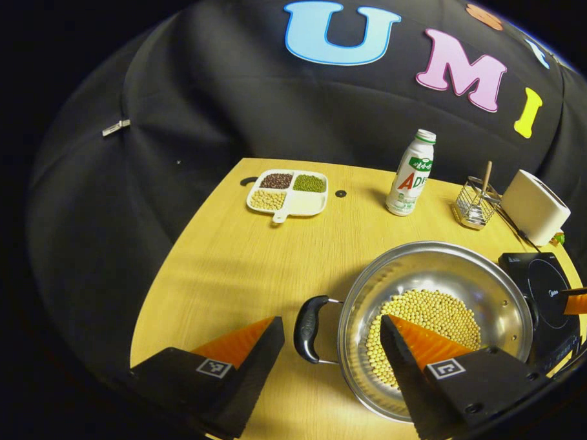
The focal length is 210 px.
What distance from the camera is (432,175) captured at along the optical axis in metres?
0.609

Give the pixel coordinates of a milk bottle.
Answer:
[411, 177]

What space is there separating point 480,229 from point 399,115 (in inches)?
17.25

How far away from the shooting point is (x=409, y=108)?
464 mm

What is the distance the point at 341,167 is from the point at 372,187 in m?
0.131

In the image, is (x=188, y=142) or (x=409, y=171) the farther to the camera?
(x=188, y=142)

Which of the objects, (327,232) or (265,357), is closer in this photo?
(265,357)

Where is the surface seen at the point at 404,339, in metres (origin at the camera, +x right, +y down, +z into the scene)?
(0.065, 0.085, 0.094)

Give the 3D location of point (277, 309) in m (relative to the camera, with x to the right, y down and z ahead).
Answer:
(-0.025, 0.131, 0.246)

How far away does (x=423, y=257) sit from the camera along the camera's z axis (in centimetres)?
23.5

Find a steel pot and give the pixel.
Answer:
(436, 268)

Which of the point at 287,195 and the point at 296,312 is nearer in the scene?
the point at 296,312

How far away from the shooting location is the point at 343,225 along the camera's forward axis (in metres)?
0.372

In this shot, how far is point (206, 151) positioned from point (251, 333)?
63.2cm

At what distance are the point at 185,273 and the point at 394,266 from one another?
30.6cm

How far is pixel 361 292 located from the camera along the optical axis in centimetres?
20.6

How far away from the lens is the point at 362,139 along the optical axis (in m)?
0.563

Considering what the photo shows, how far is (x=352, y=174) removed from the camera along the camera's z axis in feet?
1.749

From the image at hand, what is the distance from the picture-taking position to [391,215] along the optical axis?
0.396m
